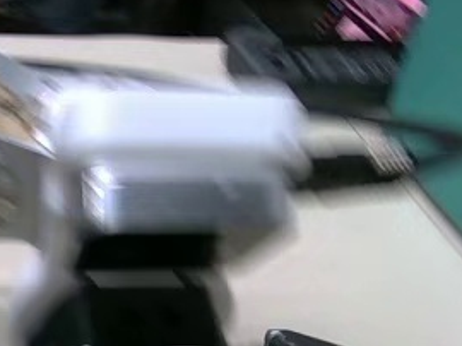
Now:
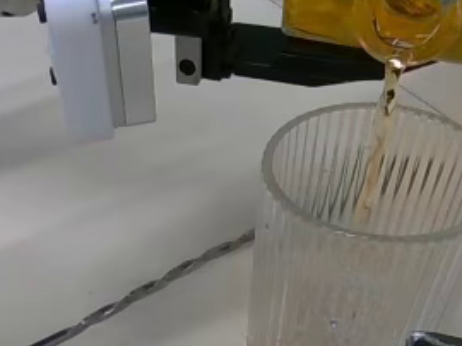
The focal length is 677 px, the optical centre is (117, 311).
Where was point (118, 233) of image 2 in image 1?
out of view
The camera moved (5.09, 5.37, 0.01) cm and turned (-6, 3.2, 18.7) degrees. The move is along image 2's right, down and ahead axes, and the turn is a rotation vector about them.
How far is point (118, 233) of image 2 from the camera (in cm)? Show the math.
Same point in image 1: out of view, so can't triangulate
Depth ≈ 31.7 cm
